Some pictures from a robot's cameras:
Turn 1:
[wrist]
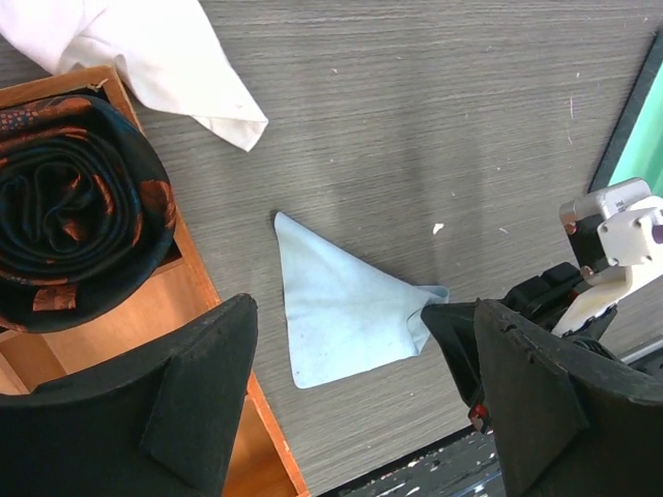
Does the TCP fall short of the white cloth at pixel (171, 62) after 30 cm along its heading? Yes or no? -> No.
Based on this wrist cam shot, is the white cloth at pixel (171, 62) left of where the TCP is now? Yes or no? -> Yes.
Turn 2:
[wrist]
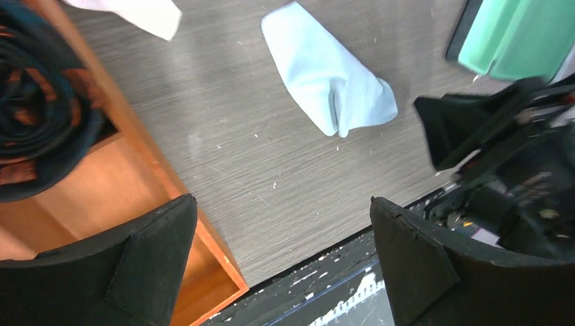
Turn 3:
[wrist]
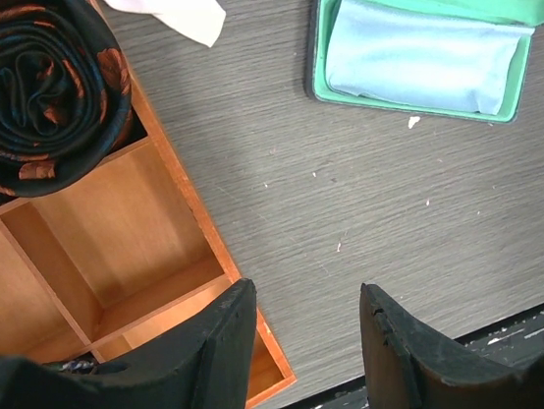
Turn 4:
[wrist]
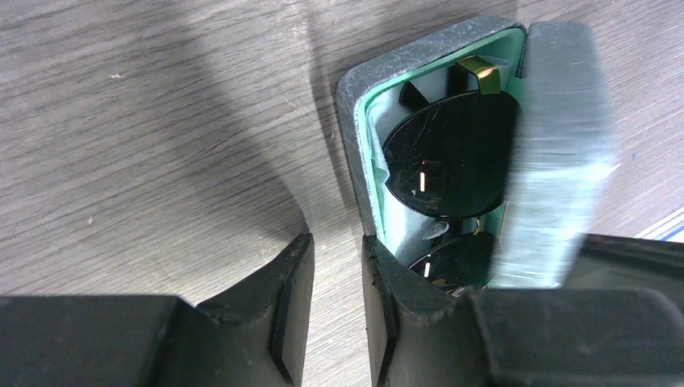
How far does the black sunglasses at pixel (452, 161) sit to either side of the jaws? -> 4.3 cm to the right.
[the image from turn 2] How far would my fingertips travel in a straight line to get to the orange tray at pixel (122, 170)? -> 14.3 cm.
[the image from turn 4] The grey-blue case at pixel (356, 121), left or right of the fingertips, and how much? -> 0.7 cm to the right.
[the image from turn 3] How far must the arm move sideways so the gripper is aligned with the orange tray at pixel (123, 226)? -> 11.6 cm to the left.
